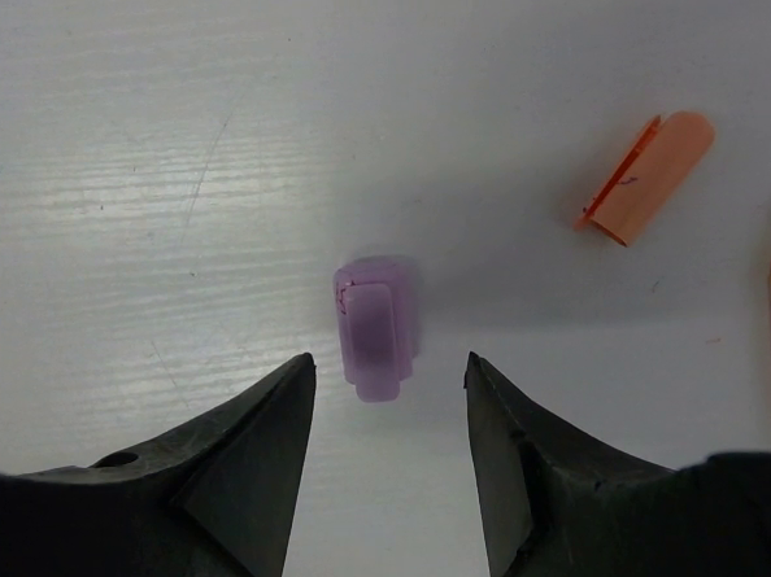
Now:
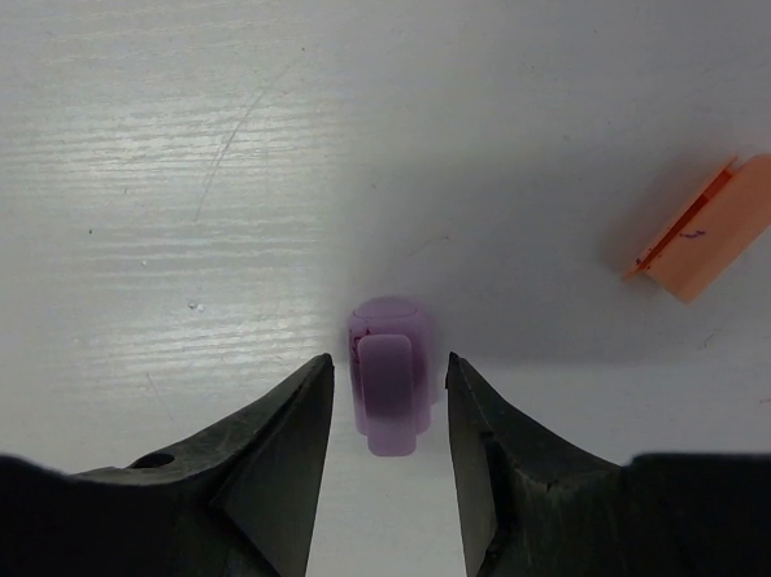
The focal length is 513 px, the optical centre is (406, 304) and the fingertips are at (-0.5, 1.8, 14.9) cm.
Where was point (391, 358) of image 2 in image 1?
[374, 306]
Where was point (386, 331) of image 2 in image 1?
[368, 281]
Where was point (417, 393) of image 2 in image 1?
[398, 340]
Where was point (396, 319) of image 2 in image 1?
[377, 271]
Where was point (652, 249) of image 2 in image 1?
[596, 198]
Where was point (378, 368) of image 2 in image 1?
[363, 317]
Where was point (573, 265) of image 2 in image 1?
[530, 221]
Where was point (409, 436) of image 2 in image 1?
[393, 382]
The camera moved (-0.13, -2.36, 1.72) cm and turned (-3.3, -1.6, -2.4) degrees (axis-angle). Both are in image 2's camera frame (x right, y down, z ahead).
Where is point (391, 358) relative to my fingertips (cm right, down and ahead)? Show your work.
In image 1: (374, 306)
Lens distortion: small
With the camera's turn undone = (374, 306) rotated by (3.3, 1.6, 2.4) degrees = (389, 275)
Disparity in y = 275 - 358 = -83 px
Pixels from centre = 275 - 304 = -29 px
Depth = (focal length * move down - pixels from centre * move ahead) / disparity = (513 * (-2.36) - (-29) * 1.72) / (-83) = (-1210.68 - (-49.88)) / (-83) = -1160.8 / (-83) = 14.0 cm
Right of the camera = (x - centre x) * depth / focal length = (391 - 406) * 14.0 / 513 = -0.4 cm
Down from the camera = (y - centre y) * depth / focal length = (358 - 304) * 14.0 / 513 = 1.5 cm
From the fingertips = (right, down, depth) - fingertips = (-0.4, 1.5, 14.0) - (-0.5, 1.8, 14.9) = (0.1, -0.3, -0.9) cm
Would closing now pinch that exact spot? yes
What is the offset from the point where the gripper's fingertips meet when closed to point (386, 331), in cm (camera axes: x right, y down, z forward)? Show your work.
In image 1: (368, 281)
Lens distortion: small
With the camera's turn undone = (368, 281) rotated by (3.3, 1.6, 2.4) degrees = (384, 250)
Disparity in y = 250 - 331 = -81 px
Pixels from centre = 250 - 304 = -54 px
Depth = (focal length * move down - pixels from centre * move ahead) / disparity = (513 * (-2.36) - (-54) * 1.72) / (-81) = (-1210.68 - (-92.88)) / (-81) = -1117.8 / (-81) = 13.8 cm
Right of the camera = (x - centre x) * depth / focal length = (386 - 406) * 13.8 / 513 = -0.5 cm
Down from the camera = (y - centre y) * depth / focal length = (331 - 304) * 13.8 / 513 = 0.7 cm
From the fingertips = (right, down, depth) - fingertips = (-0.5, 0.7, 13.8) - (-0.5, 1.8, 14.9) = (0.0, -1.1, -1.1) cm
Would closing now pinch that exact spot? maybe
